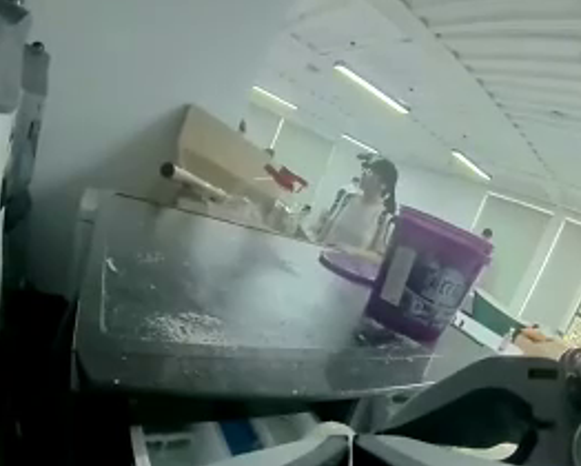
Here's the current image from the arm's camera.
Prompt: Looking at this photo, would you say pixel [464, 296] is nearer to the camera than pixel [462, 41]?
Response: Yes.

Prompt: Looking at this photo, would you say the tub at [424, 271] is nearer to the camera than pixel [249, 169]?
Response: Yes.

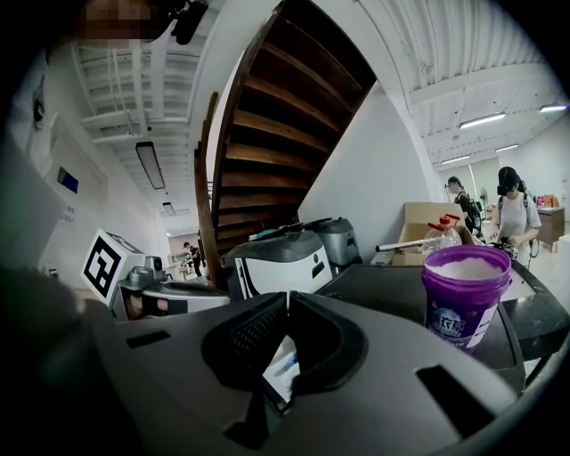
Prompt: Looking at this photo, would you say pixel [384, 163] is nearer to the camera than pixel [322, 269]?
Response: No.

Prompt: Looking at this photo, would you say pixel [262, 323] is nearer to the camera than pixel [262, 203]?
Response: Yes.

